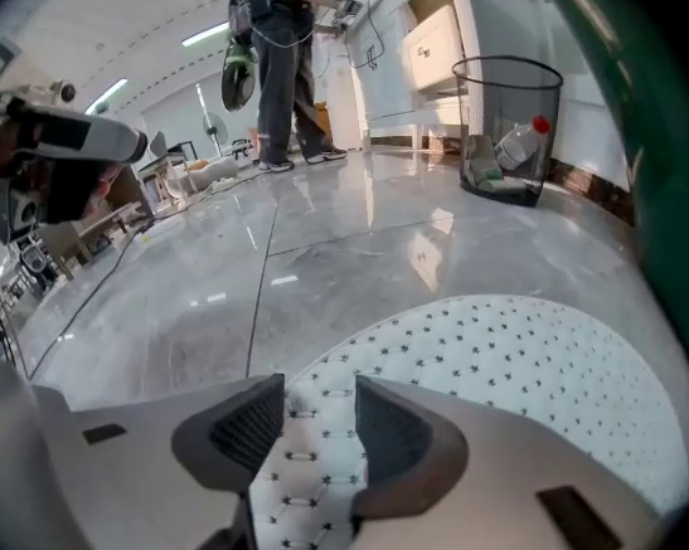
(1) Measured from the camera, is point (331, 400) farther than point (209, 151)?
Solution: no
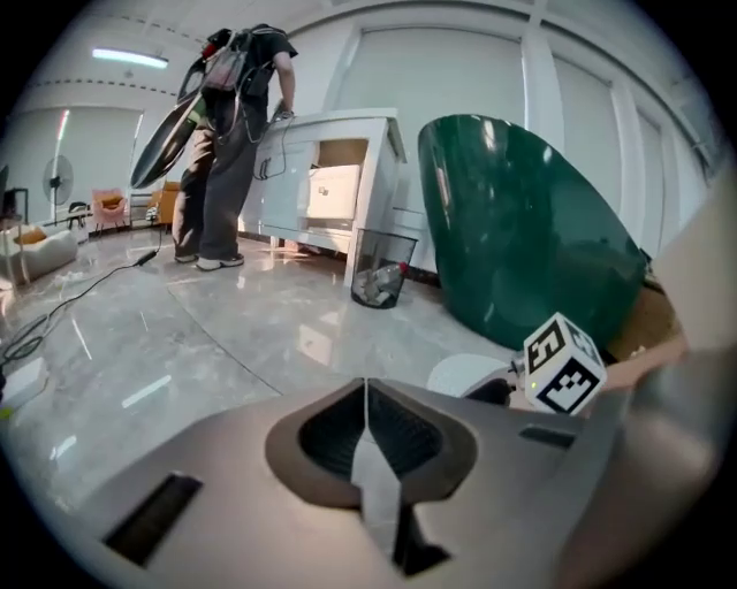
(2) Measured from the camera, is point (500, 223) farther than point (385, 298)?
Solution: no
